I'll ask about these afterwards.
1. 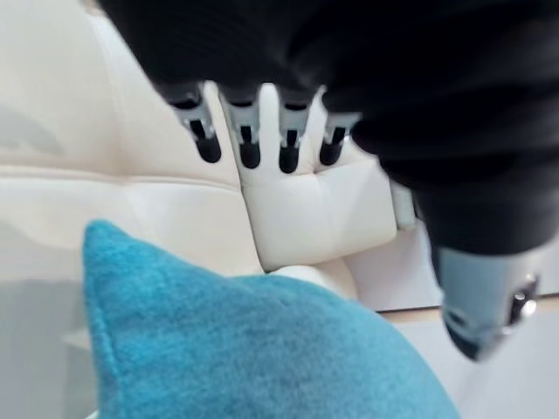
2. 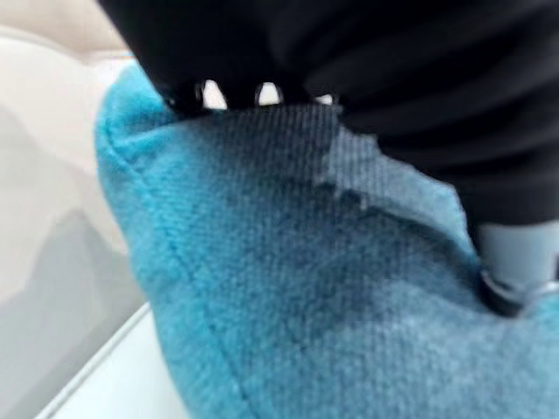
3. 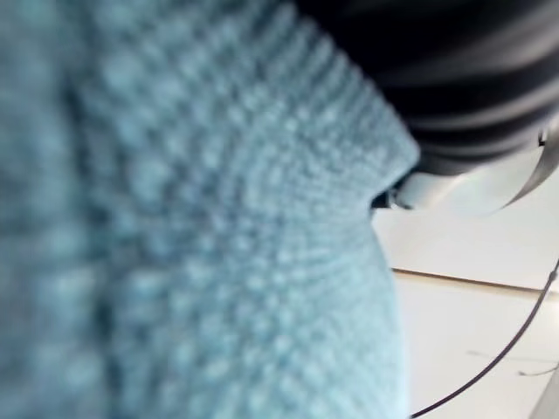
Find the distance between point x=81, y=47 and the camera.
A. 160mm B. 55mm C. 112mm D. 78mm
D. 78mm
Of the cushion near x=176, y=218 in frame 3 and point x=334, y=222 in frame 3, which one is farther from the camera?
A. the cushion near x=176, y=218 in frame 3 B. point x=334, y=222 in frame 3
B. point x=334, y=222 in frame 3
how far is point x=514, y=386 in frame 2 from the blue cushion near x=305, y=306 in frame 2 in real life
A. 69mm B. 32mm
A. 69mm
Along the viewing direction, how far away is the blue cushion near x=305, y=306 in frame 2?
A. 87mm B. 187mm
A. 87mm
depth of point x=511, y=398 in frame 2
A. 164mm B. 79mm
B. 79mm
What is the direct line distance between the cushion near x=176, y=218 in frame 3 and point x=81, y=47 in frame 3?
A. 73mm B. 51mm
A. 73mm
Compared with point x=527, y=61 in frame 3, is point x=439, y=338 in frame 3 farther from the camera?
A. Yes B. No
A. Yes
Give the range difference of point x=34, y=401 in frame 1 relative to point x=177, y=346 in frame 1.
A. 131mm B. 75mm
B. 75mm
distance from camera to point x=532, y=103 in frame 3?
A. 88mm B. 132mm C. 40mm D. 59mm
A. 88mm
